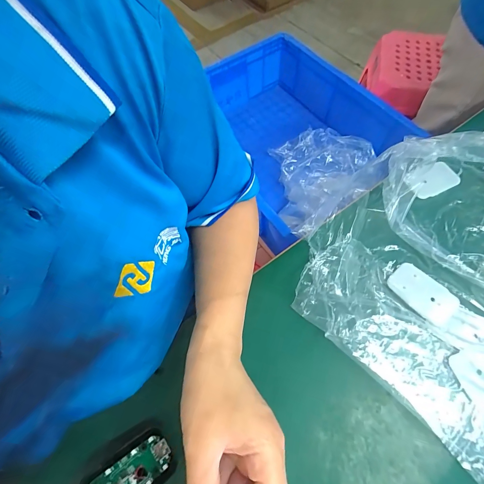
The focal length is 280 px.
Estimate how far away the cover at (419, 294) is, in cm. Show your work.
Edges: (394, 270), (450, 317)
Real span ~ 8.2 cm
Span in pixels = sqrt((450 - 394)**2 + (317 - 270)**2) = 73 px
Depth = focal length * real span / span in pixels = 280 * 8.2 / 73 = 31.5 cm
